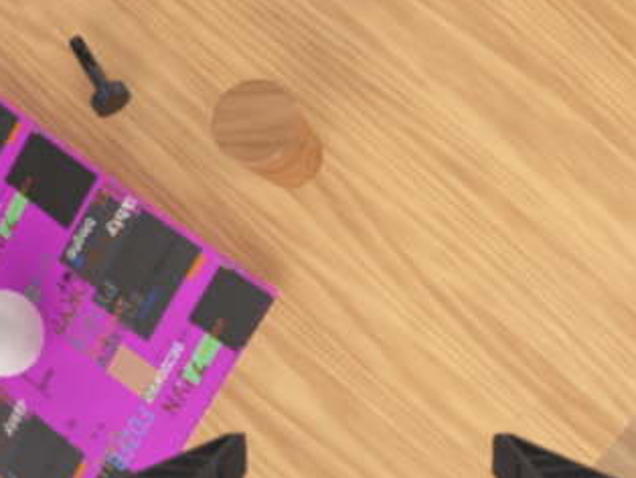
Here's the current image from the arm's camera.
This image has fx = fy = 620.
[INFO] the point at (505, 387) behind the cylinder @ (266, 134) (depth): 5.9 cm.
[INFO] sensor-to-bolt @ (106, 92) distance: 27.5 cm.
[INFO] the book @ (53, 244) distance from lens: 28.1 cm.
